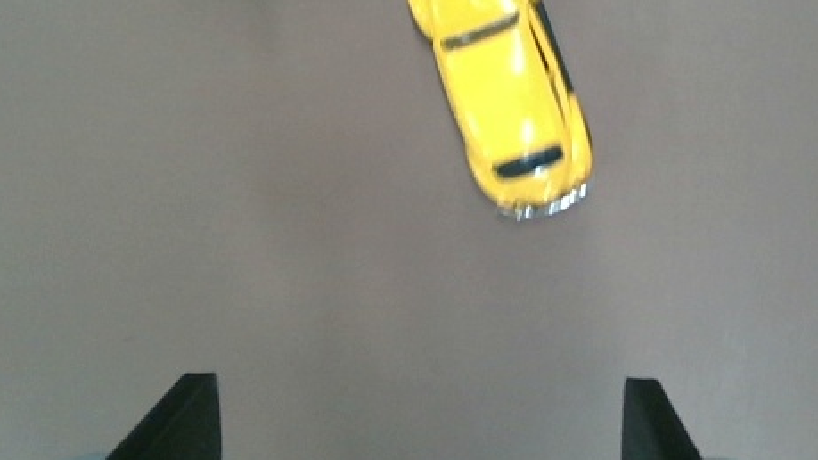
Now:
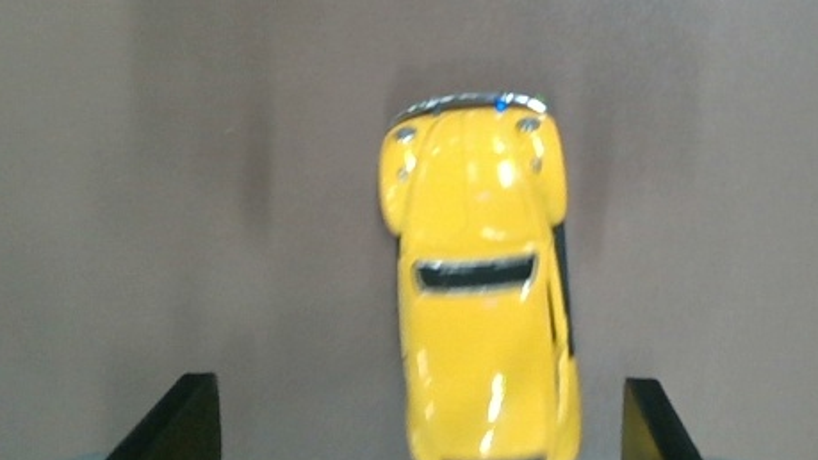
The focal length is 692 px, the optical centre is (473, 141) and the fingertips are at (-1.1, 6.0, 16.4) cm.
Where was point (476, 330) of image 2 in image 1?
[489, 64]
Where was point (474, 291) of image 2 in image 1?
[481, 41]
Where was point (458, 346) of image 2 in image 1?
[480, 77]
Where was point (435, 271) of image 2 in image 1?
[455, 39]
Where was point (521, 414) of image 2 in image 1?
[535, 113]
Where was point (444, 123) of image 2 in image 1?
out of view
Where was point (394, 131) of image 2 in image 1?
out of view
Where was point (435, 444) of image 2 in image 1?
[484, 148]
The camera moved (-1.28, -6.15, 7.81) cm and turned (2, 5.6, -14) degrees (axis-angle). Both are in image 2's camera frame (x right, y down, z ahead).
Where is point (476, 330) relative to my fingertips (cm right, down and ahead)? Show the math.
Same point in image 1: (489, 64)
Lens distortion: small
With the camera's turn undone = (489, 64) rotated by (-2, -5.6, 14) degrees = (437, 86)
Shift in y = 86 − 330 = -244 px
Pixels from centre = 86 − 141 = -55 px
Depth = (focal length × move down − pixels from centre × move ahead) / shift = (692 × (-6.15) − (-55) × 7.81) / (-244) = (-4255.8 − (-429.55)) / (-244) = -3826.25 / (-244) = 15.7 cm
Right of the camera = (x − centre x) × depth / focal length = (476 − 473) × 15.7 / 692 = 0.1 cm
Down from the camera = (y − centre y) × depth / focal length = (330 − 141) × 15.7 / 692 = 4.3 cm
Offset = (right, down, depth) − fingertips = (0.1, 4.3, 15.7) − (-1.1, 6.0, 16.4) = (1.2, -1.7, -0.7) cm
Would the fingertips close on that exact spot? maybe
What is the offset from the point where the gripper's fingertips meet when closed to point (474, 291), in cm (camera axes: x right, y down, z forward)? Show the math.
Same point in image 1: (481, 41)
Lens distortion: small
With the camera's turn undone = (481, 41) rotated by (-2, -5.6, 14) degrees = (435, 62)
Shift in y = 62 − 291 = -229 px
Pixels from centre = 62 − 141 = -79 px
Depth = (focal length × move down − pixels from centre × move ahead) / shift = (692 × (-6.15) − (-79) × 7.81) / (-229) = (-4255.8 − (-616.99)) / (-229) = -3638.81 / (-229) = 15.9 cm
Right of the camera = (x − centre x) × depth / focal length = (474 − 473) × 15.9 / 692 = 0.0 cm
Down from the camera = (y − centre y) × depth / focal length = (291 − 141) × 15.9 / 692 = 3.4 cm
Offset = (right, down, depth) − fingertips = (0.0, 3.4, 15.9) − (-1.1, 6.0, 16.4) = (1.1, -2.6, -0.5) cm
Would the fingertips close on that exact spot? no
